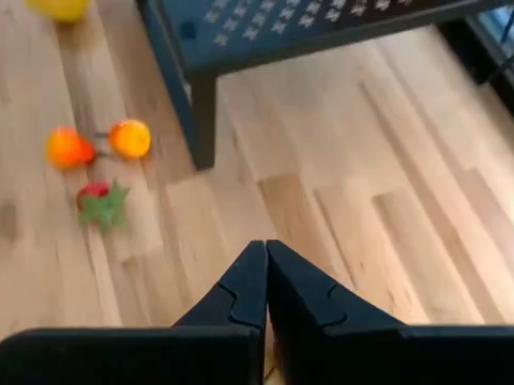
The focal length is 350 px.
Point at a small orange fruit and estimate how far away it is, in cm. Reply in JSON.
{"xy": [129, 135], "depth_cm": 27.5}
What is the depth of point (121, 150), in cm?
27.7
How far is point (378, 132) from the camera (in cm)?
32.8
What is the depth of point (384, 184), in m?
0.310
